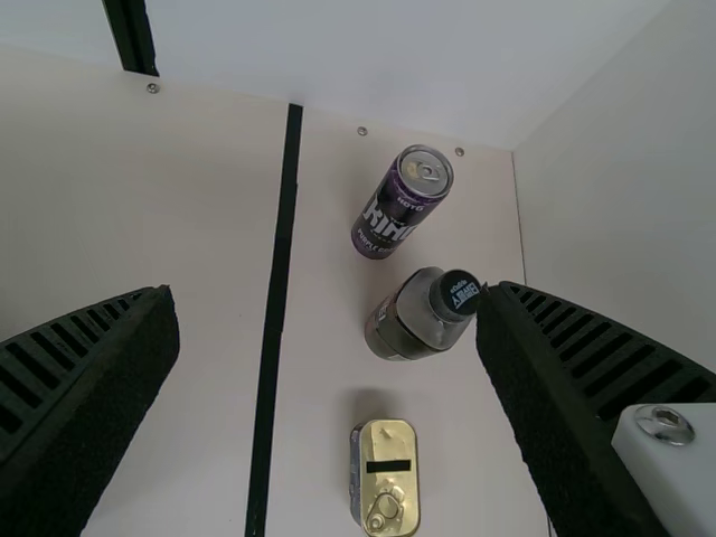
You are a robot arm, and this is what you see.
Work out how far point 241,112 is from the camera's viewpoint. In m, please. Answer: 0.536 meters
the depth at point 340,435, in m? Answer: 0.443 meters
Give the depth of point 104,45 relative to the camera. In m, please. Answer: 0.482 meters
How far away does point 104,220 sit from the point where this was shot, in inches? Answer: 17.7 inches
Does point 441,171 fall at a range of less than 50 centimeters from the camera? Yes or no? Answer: yes
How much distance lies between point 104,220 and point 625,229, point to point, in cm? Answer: 52.8 centimeters
